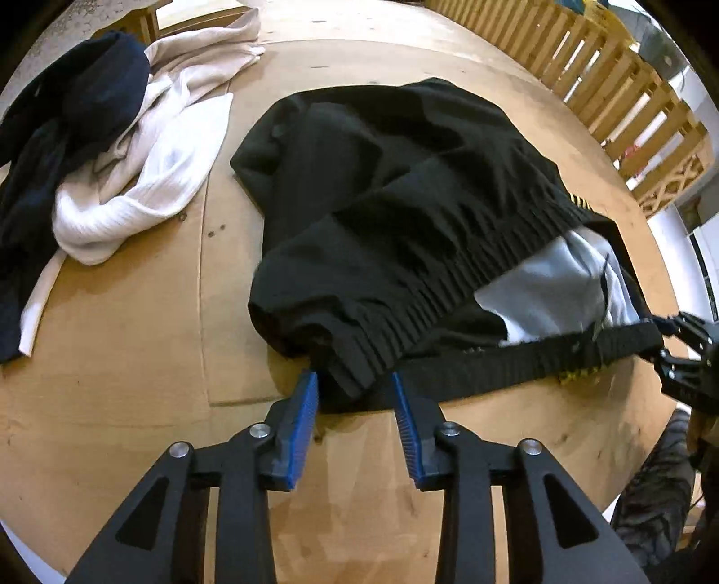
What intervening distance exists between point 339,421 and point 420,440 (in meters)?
0.070

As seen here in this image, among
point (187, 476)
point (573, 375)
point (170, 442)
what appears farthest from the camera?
point (573, 375)

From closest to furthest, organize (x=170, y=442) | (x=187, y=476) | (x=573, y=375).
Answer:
1. (x=187, y=476)
2. (x=170, y=442)
3. (x=573, y=375)

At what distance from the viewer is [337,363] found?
0.378ft

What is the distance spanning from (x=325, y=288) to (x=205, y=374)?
81 millimetres

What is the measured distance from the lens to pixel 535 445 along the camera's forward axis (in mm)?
59

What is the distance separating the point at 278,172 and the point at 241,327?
0.331ft

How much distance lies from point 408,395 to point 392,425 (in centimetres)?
5.3

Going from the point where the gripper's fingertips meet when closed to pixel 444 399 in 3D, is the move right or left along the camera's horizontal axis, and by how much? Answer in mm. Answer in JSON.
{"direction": "right", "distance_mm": 50}

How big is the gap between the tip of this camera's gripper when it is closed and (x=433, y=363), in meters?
0.044

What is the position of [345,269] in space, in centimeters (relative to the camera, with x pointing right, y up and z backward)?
(-0.4, 1.6, -13.0)

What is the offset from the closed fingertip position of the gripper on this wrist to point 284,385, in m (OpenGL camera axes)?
(-0.035, -0.008, -0.003)

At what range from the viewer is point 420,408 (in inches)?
3.36

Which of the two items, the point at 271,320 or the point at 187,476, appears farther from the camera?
the point at 271,320

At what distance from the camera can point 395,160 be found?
159mm

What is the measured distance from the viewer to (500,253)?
0.135 meters

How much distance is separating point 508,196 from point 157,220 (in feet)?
0.721

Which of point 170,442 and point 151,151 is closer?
point 170,442

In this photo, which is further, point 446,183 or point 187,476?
point 446,183

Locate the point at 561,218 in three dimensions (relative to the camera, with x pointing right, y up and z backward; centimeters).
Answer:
(13.0, 5.3, -12.9)

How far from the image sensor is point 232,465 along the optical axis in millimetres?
57

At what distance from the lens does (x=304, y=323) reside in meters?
0.116

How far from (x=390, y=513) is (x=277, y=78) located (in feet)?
1.310

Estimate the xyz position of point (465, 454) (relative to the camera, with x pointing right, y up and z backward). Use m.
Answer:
(0.030, -0.041, -0.061)

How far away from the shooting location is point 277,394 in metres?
0.132

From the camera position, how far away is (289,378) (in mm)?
135

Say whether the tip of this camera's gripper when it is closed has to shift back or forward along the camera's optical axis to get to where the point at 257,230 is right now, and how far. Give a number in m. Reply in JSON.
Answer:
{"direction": "forward", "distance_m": 0.029}
